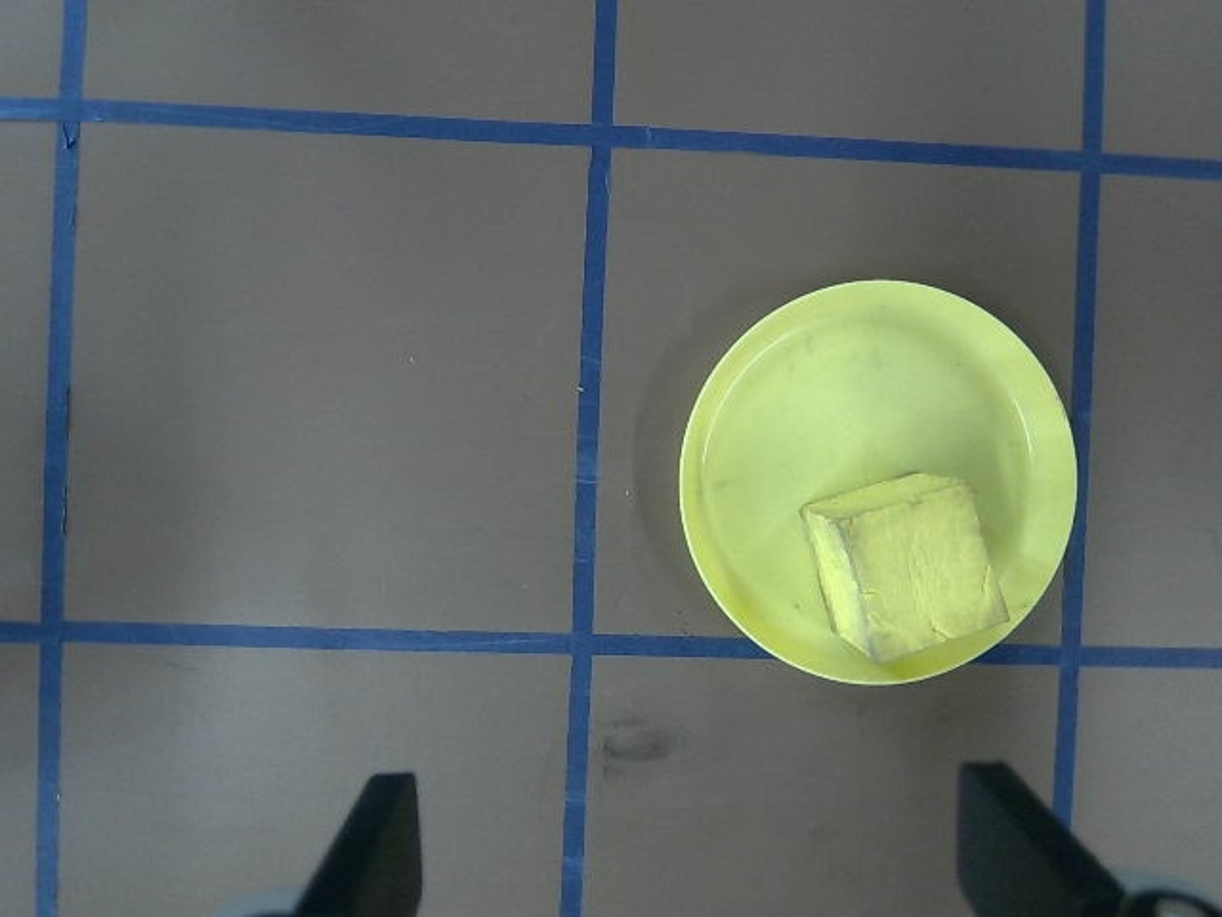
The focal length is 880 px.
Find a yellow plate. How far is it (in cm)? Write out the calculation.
Position in the image: (871, 381)
Edges: (878, 281), (878, 682)
Size in pixels = 682 - 281 = 401 px
Actual size ~ 18.4 cm
Distance = focal length * actual size / size in pixels = 880 * 18.4 / 401 = 40.4 cm
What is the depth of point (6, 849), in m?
0.404
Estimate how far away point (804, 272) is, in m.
0.416
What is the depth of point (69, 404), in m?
0.401
